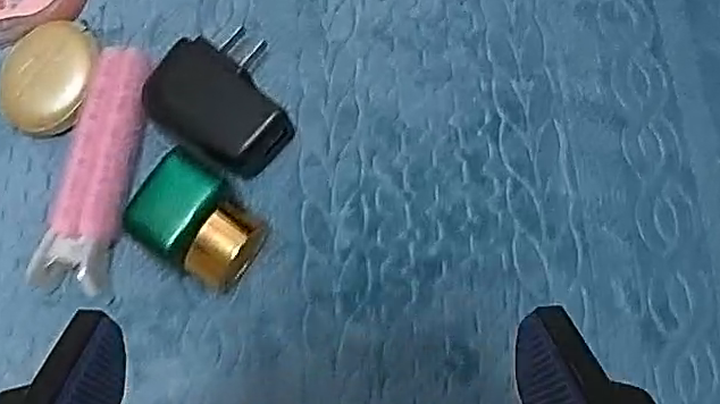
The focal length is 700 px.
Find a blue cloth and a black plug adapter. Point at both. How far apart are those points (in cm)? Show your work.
Blue cloth: at (541, 74), depth ≈ 26.9 cm
Black plug adapter: at (217, 108), depth ≈ 26.1 cm
Gap across the image ≈ 12.7 cm
Depth gap = 26.9 − 26.1 = 0.8 cm
Total distance = √(gap across the image² + depth gap²) = √(12.7² + 0.8²) = 12.7 cm
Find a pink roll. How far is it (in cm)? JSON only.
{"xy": [100, 148], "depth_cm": 26.6}
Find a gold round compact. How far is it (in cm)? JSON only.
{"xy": [47, 80], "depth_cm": 28.8}
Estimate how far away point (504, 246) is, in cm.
24.6
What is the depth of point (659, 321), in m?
0.225
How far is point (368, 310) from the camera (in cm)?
24.5
